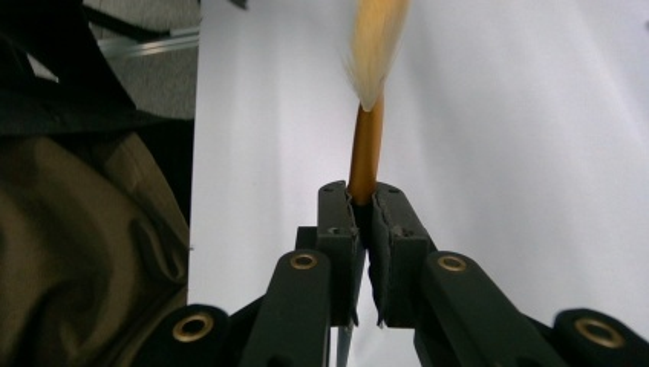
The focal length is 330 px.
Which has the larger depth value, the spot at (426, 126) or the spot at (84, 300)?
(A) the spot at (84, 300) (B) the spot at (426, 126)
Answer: A
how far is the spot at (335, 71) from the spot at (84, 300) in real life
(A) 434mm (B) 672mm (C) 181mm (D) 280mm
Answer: D
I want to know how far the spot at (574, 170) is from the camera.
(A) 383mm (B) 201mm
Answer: B
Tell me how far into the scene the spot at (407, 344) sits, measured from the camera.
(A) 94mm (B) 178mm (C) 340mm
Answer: B
